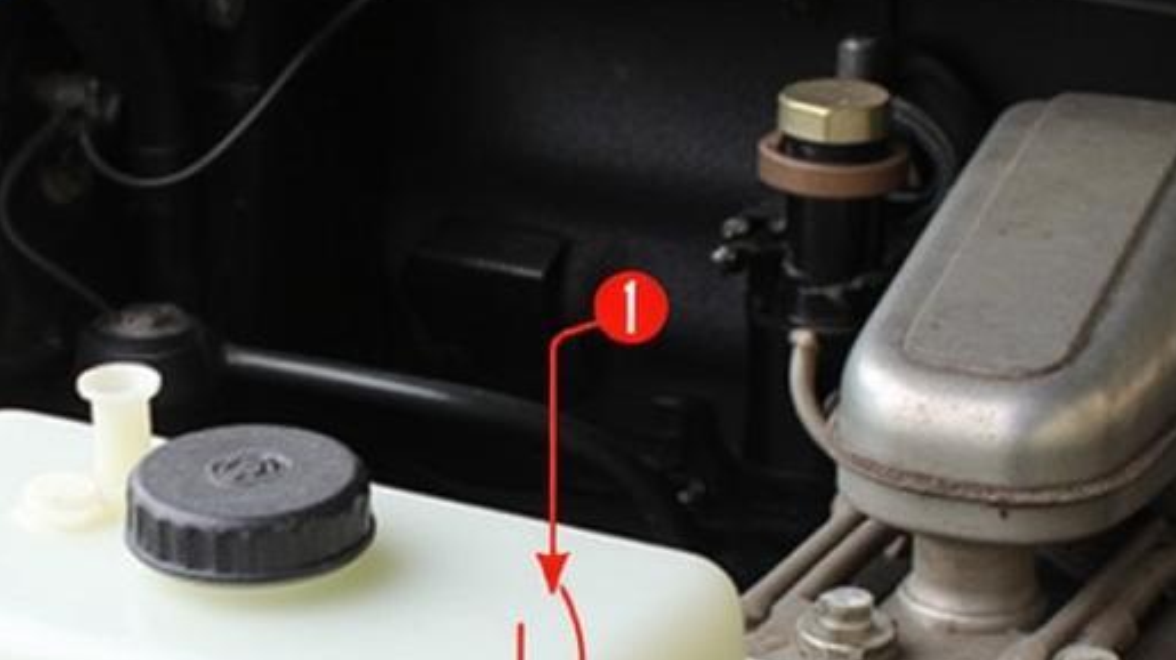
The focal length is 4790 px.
At full length, the black reservoir cap at (250, 505) measures close to 0.07 m.
The black reservoir cap at (250, 505) and the aluminum engine component at (1015, 460) are 0.27 m apart.
The z-distance from the camera to the aluminum engine component at (1015, 460) is 1.47 m.
